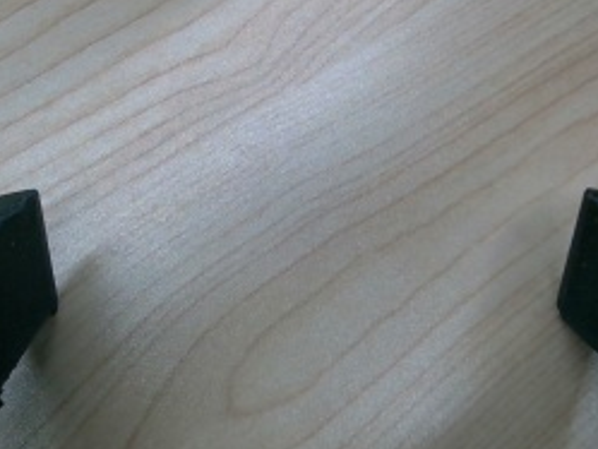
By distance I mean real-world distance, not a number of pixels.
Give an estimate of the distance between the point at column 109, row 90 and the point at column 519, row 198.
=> about 8.7cm
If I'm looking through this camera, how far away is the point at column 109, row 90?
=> about 10.8cm
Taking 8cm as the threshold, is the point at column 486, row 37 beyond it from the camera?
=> yes
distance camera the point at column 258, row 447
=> about 8.5cm
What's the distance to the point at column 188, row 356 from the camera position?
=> about 9.0cm
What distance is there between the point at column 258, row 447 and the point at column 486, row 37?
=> about 10.0cm
